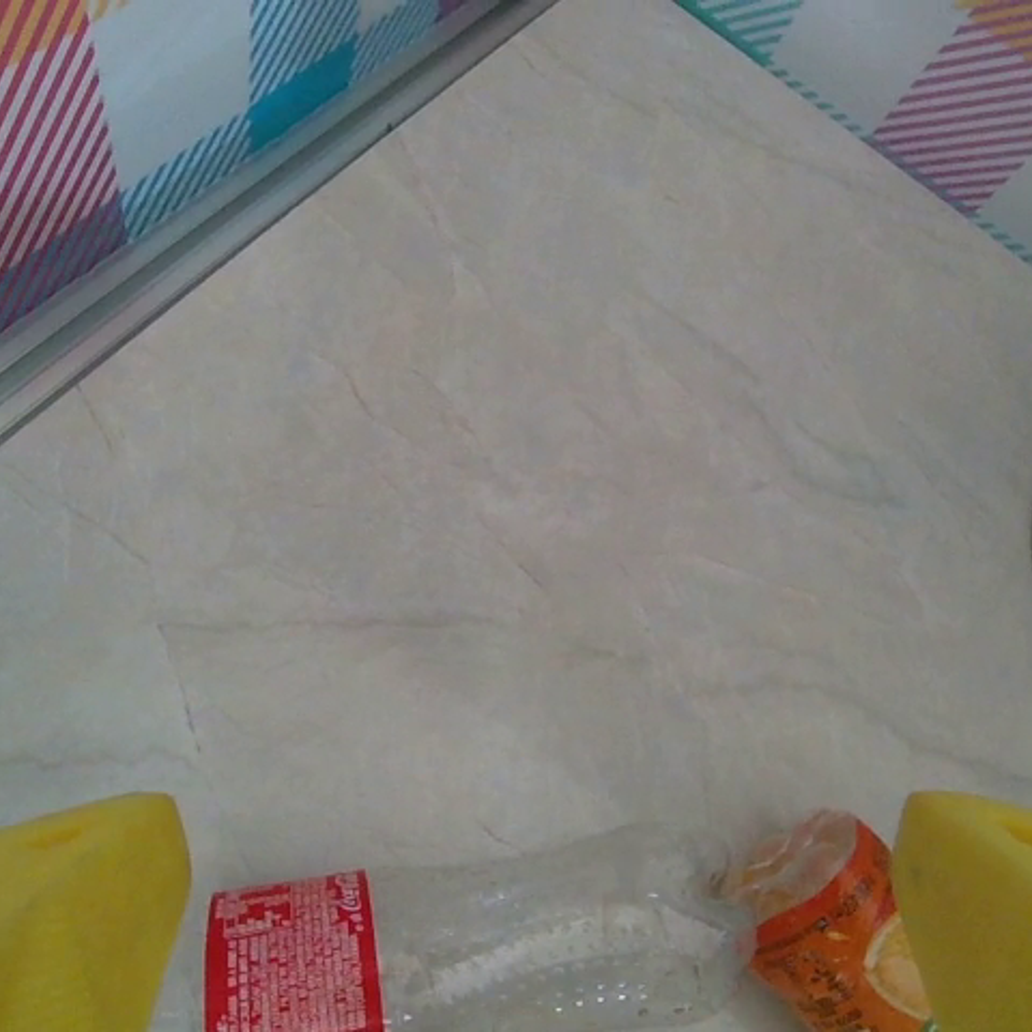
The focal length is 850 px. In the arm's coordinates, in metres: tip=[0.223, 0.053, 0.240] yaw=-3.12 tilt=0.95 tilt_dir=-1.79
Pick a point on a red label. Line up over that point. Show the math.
Red label: at (291, 947)
Where the gripper would land: (350, 896)
Offset right in the image ~ -0.015 m
Offset up in the image ~ -0.013 m
Image right, in the arm's axes = (cos(yaw), sin(yaw)) = (cos(-3.12), sin(-3.12)) = (-1.000, -0.022)
Image up, in the arm's axes = (-sin(yaw), cos(yaw)) = (0.022, -1.000)
Move = offset right * image right + offset up * image up = -0.015 * (-1.000, -0.022) + (-0.013) * (0.022, -1.000) = (0.015, 0.013) m
Goal = tip + move = (0.223, 0.053) + (0.015, 0.013) = (0.238, 0.066) m
Distance to move = sqrt(0.015**2 + 0.013**2) = 0.01985 m
Lined up before moving (within 0.02 m)? 0.01985 < 0.02, so yes
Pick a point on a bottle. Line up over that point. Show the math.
Bottle: at (596, 934)
Where the gripper would land: (350, 896)
Offset right in the image ~ 0.079 m
Offset up in the image ~ -0.011 m
Image right, in the arm's axes = (cos(yaw), sin(yaw)) = (cos(-3.12), sin(-3.12)) = (-1.000, -0.022)
Image up, in the arm's axes = (-sin(yaw), cos(yaw)) = (0.022, -1.000)
Move = offset right * image right + offset up * image up = 0.079 * (-1.000, -0.022) + (-0.011) * (0.022, -1.000) = (-0.079, 0.009) m
Goal = tip + move = (0.223, 0.053) + (-0.079, 0.009) = (0.144, 0.062) m
Distance to move = sqrt((-0.079)**2 + 0.009**2) = 0.080 m
Lined up before moving (within 0.02 m)? 0.080 >= 0.02, so no
